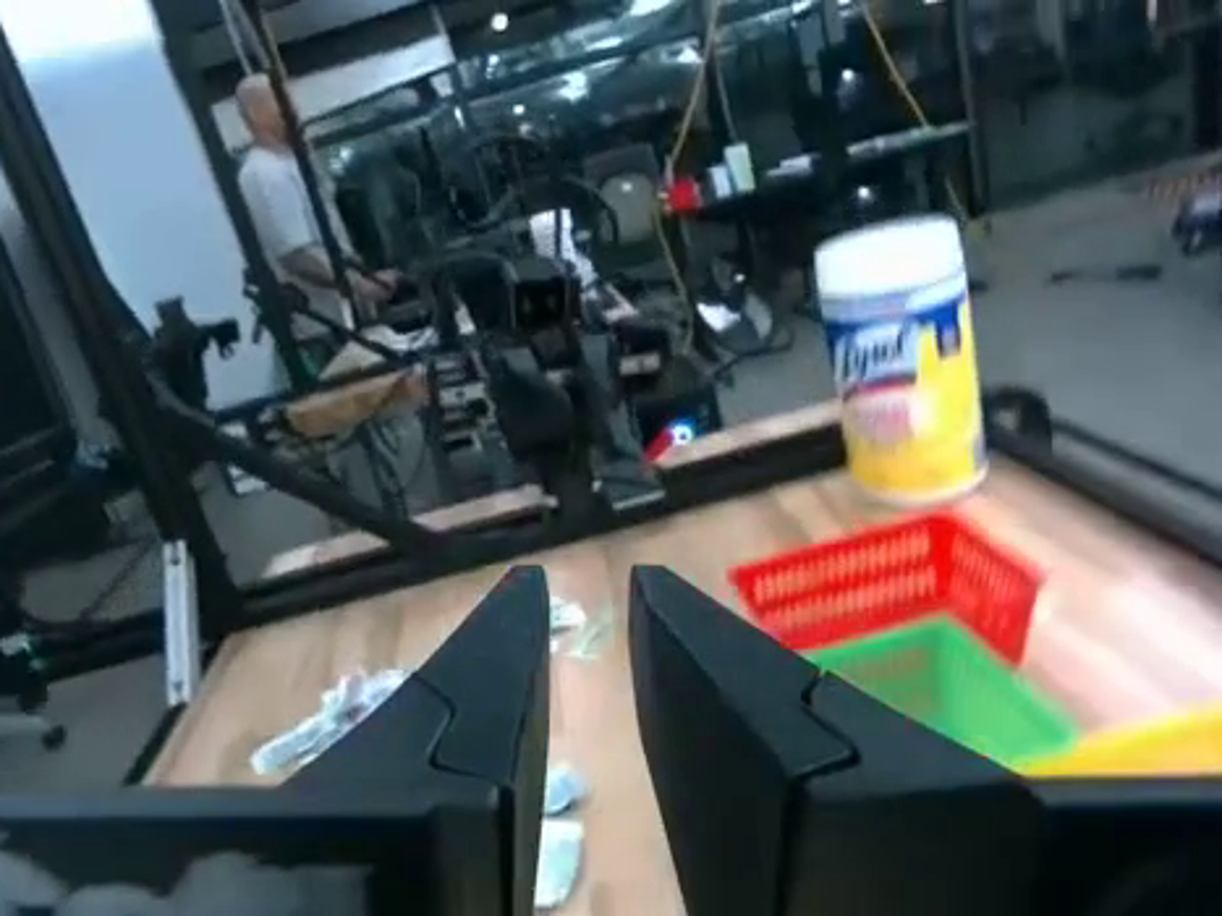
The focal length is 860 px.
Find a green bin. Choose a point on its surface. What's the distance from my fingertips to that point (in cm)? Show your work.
Where the fingertips would meet: at (608, 618), depth ≈ 10.9 cm
Green bin: at (922, 666), depth ≈ 45.4 cm
Forward = object depth − fingertip depth = 45.4 − 10.9 = 34.5 cm
Right of the fingertips ≈ 20.1 cm
Down from the fingertips ≈ 8.5 cm
Total distance = √(forward² + right² + down²) = √(34.5² + 20.1² + 8.5²) = 40.8 cm
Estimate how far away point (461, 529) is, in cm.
85.7
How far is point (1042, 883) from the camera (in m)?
0.040
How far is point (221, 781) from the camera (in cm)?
60.0
